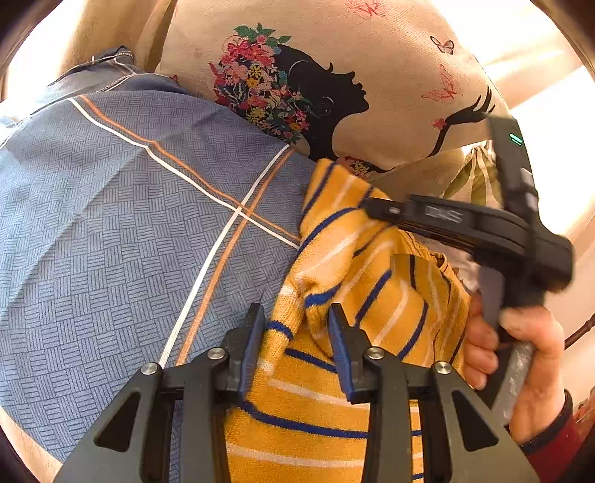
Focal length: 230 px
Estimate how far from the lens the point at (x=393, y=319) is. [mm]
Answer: 150
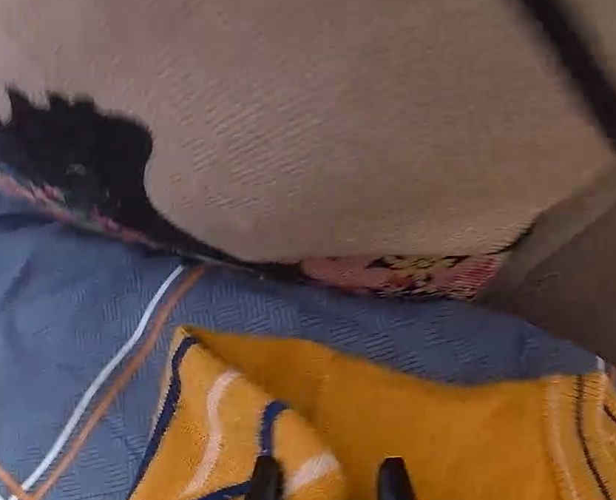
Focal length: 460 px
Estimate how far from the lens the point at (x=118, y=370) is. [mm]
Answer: 158
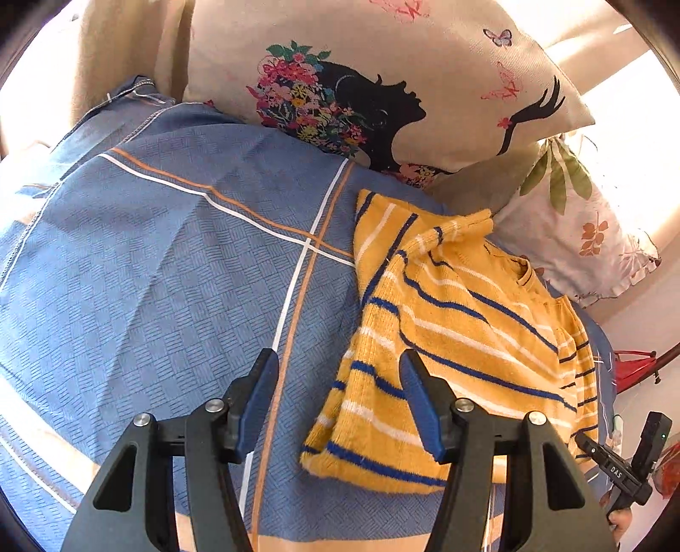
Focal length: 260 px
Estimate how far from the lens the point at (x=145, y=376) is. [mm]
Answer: 102
